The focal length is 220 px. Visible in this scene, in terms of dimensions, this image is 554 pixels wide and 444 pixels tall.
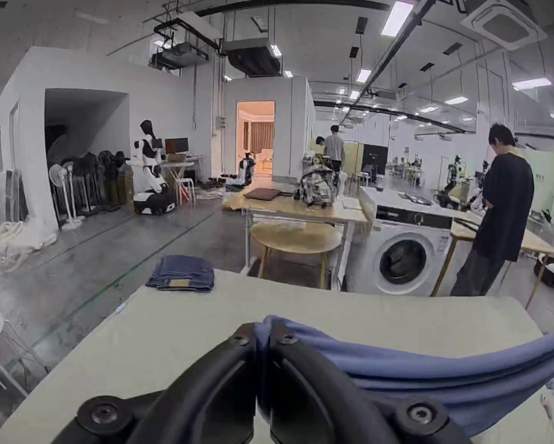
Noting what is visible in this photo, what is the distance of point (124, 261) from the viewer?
1930 millimetres

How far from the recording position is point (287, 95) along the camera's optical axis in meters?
5.45

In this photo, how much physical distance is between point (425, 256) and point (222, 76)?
641.6 centimetres

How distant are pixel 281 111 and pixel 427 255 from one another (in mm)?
5513

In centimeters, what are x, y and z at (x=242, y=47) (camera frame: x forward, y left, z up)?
(388.2, 68.8, 390.5)

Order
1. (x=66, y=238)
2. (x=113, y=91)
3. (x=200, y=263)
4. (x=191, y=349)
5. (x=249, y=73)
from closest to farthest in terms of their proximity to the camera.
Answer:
1. (x=191, y=349)
2. (x=200, y=263)
3. (x=66, y=238)
4. (x=113, y=91)
5. (x=249, y=73)

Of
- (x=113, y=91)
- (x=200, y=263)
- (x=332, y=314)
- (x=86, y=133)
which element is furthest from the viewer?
(x=86, y=133)

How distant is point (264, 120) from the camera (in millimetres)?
6116

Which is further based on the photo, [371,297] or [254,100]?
[254,100]

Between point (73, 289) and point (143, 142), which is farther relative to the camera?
point (143, 142)

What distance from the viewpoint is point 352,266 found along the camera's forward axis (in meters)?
1.60

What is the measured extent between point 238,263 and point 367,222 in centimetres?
131.8

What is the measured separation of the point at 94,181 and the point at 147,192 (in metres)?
1.56

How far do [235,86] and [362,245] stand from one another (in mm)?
6059

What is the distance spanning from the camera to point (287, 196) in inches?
67.65

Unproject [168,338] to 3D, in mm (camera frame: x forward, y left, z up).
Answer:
(568, 333, -366)

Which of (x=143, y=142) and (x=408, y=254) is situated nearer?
(x=408, y=254)

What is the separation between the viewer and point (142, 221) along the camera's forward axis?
3.01 meters

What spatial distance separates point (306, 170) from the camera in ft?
5.21

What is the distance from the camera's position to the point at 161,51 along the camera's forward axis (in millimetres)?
3780

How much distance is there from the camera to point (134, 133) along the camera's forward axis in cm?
377.2

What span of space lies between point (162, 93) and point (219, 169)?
2678mm

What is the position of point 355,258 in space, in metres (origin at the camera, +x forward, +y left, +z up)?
(1.566, -0.586, -0.265)
